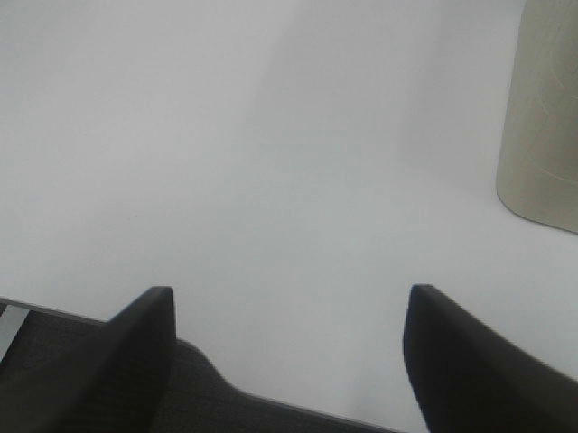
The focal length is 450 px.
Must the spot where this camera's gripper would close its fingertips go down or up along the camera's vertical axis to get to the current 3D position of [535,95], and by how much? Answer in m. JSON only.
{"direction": "up", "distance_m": 0.102}

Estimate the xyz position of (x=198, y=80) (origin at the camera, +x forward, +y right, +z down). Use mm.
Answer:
(479, -96, -127)

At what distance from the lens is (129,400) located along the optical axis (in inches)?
3.52

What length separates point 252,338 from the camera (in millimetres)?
332

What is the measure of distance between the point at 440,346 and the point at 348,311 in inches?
9.83

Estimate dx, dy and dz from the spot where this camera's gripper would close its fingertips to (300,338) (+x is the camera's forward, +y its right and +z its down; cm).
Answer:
(21.1, 0.8, 7.0)

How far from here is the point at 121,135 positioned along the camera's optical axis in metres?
0.438

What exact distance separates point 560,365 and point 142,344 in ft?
1.062

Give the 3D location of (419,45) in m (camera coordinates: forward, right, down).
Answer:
(0.510, 0.146, -0.174)

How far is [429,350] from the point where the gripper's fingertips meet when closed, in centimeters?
3.6

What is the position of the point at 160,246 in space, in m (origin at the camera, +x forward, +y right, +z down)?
(0.372, -0.106, 0.038)

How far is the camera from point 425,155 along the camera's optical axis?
42.4 cm

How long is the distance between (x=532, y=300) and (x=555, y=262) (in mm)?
42

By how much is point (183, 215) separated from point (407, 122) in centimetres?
23.4

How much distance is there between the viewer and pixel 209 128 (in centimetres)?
44.3

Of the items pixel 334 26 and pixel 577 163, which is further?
pixel 334 26

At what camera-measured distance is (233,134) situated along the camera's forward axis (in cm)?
43.8

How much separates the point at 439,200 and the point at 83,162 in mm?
324

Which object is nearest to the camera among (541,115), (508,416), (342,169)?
(508,416)

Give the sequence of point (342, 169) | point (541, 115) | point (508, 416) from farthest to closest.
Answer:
point (342, 169)
point (541, 115)
point (508, 416)

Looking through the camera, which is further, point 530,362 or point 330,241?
point 330,241

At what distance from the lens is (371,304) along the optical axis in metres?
0.344

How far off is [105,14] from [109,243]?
12.31 inches

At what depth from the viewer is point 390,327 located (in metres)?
0.334

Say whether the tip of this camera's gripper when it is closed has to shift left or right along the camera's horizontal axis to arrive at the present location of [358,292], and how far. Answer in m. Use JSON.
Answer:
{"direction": "right", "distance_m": 0.053}

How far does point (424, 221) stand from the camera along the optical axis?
0.385 m

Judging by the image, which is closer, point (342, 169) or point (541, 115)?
point (541, 115)
